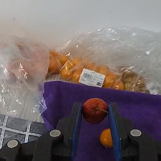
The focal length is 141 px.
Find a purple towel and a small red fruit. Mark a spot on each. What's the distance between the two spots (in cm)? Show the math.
Purple towel: at (142, 118), depth ≈ 29.9 cm
Small red fruit: at (95, 110), depth ≈ 11.7 cm
Gap across the image ≈ 13.6 cm
Depth gap = 29.9 − 11.7 = 18.2 cm
Total distance = √(gap across the image² + depth gap²) = √(13.6² + 18.2²) = 22.7 cm
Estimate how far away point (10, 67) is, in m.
0.240
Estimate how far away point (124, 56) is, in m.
0.391
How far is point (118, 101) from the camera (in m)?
0.310
